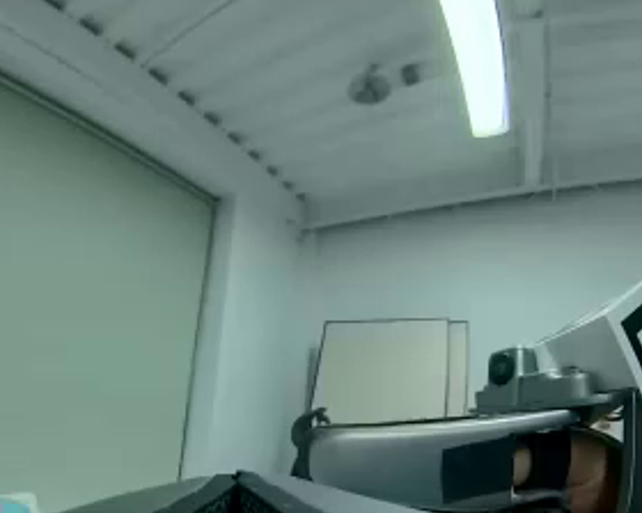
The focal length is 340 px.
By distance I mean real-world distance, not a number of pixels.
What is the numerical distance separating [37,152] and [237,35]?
47.77 inches

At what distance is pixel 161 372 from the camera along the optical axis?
6.257ft

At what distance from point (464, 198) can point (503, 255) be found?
1.684 ft

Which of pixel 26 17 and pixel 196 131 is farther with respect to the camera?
pixel 196 131

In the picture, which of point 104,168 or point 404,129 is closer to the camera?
point 104,168

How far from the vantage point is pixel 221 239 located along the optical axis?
2469 millimetres

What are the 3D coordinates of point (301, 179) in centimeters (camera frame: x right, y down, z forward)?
(-15.3, -65.5, 297.7)

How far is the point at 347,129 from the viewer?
2396mm

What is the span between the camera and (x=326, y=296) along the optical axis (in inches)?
120.83

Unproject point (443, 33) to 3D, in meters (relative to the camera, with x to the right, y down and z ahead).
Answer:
(0.663, -1.127, 1.678)

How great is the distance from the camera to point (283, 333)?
2.868m

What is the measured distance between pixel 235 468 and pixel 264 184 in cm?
220.6

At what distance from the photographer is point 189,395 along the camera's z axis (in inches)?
81.93

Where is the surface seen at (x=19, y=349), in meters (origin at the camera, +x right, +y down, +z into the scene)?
(-1.368, 0.407, 1.161)

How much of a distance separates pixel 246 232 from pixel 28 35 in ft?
6.171

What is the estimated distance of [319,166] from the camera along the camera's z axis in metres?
2.795

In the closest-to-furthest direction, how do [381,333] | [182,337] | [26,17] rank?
[26,17], [182,337], [381,333]

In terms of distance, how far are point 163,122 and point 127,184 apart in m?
0.446

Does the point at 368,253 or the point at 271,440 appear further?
the point at 368,253

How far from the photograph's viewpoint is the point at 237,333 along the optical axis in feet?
7.663

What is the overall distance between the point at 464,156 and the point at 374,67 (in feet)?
4.277

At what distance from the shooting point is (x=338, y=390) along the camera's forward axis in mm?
2341

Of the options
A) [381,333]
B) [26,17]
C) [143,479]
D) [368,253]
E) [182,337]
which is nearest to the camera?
[26,17]
